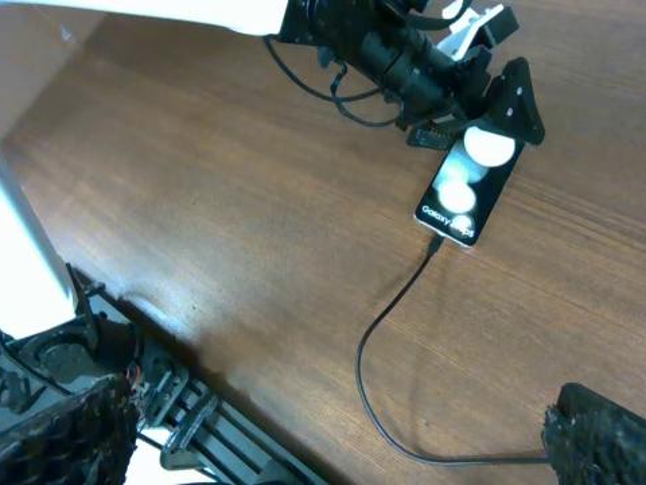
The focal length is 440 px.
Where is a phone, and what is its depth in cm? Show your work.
Position in the image: (463, 193)
Edge pixels: (440, 168), (498, 197)
Apparent span = sqrt((498 - 440)^2 + (197 - 168)^2) = 65 px
Real span ≈ 7.1 cm
Distance from the camera = focal length * real span / apparent span = 440 * 7.1 / 65 = 48.1 cm
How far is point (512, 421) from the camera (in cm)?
38.4
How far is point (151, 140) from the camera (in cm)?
67.3
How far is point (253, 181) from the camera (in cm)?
57.9
